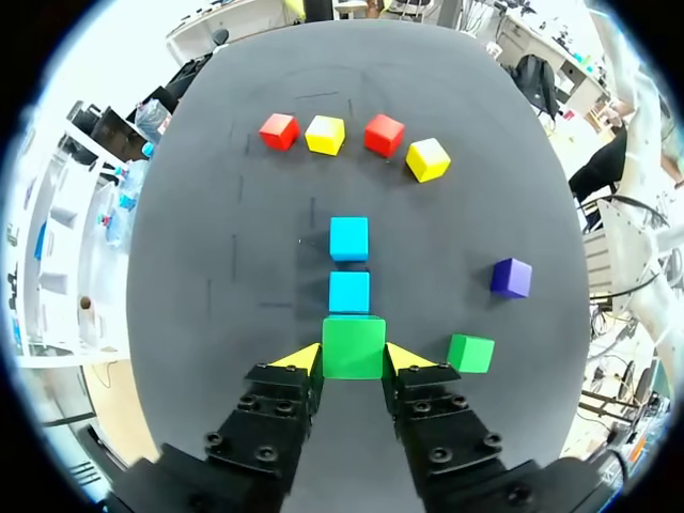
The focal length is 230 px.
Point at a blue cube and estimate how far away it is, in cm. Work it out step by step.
Position in the image: (350, 288)
Opposite edges: (329, 292), (369, 292)
Size in pixels = 369 - 329 = 40 px
Physical size: about 3.0 cm
Distance from the camera = focal length * physical size / size in pixels = 230 * 3.0 / 40 = 17.2 cm
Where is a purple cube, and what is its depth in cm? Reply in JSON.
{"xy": [511, 278], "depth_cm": 16.6}
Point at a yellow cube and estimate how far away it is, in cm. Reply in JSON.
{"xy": [324, 134], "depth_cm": 19.4}
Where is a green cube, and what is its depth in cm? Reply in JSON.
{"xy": [353, 337], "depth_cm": 10.6}
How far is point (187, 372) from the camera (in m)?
0.185
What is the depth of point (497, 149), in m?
0.223
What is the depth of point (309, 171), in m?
0.220
